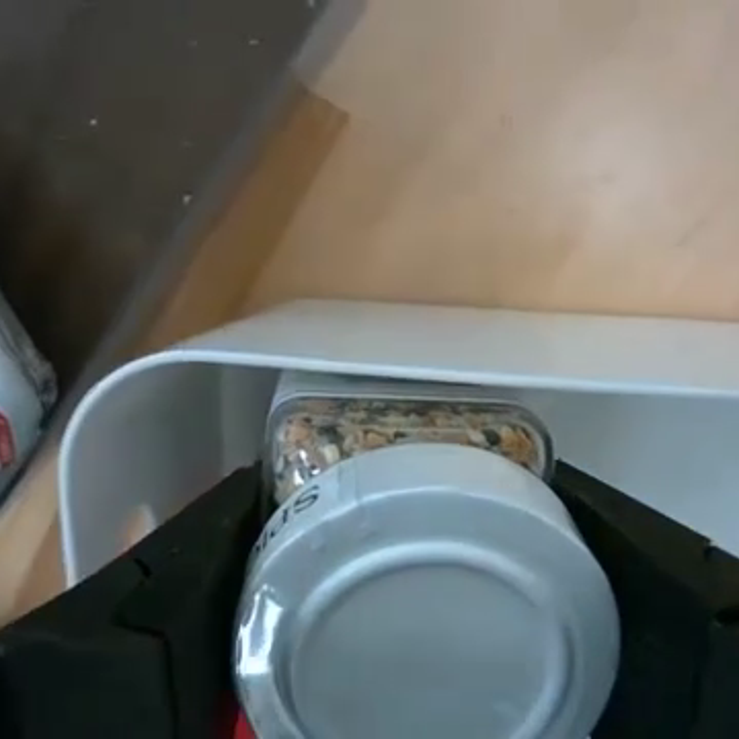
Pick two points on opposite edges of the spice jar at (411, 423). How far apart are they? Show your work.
True size ≈ 3.8 cm
Opposite edges: (267, 439), (530, 411)
Size in the image = √((530 − 267)² + (439 − 411)²) = 264 px
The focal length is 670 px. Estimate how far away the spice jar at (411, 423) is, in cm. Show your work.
Depth = focal length × true size / size in the image = 670 × 3.8 / 264 = 9.6 cm
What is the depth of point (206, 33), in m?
0.16
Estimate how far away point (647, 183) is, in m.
0.16
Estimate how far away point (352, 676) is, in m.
0.07
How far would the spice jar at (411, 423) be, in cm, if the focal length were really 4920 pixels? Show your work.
Depth = focal length × true size / size in the image = 4920 × 3.8 / 264 = 70.8 cm
